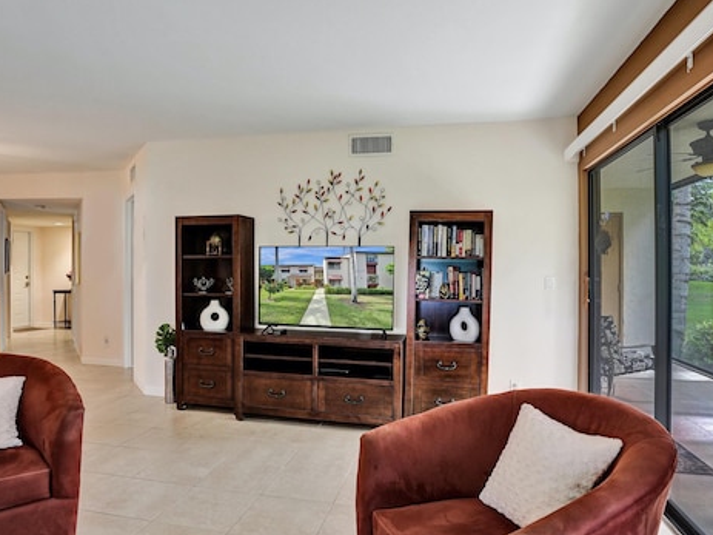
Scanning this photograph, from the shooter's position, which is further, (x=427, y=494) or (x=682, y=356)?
(x=682, y=356)

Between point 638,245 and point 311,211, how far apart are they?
8.42 feet

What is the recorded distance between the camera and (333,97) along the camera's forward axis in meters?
3.52

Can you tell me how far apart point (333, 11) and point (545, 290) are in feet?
9.08

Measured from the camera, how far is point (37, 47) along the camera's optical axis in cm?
266

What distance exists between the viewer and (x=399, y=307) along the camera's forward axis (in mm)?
4192

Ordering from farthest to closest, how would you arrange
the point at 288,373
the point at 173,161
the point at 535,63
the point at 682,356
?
the point at 173,161, the point at 288,373, the point at 535,63, the point at 682,356

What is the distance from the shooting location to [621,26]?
99.7 inches

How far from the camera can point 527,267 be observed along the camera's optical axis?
4.06 m

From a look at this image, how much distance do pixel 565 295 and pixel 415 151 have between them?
67.9 inches

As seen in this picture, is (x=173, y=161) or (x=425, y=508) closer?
(x=425, y=508)

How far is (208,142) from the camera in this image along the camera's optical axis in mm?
4653

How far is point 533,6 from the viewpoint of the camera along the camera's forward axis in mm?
2327

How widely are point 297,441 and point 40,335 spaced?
7462 mm

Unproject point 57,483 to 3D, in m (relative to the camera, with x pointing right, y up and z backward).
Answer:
(-1.30, -0.94, -2.03)

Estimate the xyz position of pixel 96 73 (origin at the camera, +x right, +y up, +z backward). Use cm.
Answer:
(-167, 124, -304)

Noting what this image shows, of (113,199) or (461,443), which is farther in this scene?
(113,199)

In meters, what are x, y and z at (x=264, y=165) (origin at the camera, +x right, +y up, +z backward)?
(-0.87, 0.95, -4.53)

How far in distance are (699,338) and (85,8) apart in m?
3.26

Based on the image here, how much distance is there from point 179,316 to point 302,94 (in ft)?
7.20

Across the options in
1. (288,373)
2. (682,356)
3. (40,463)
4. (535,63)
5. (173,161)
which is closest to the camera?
(40,463)

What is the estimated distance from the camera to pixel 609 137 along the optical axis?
325 cm

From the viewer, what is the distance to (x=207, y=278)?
4538 mm
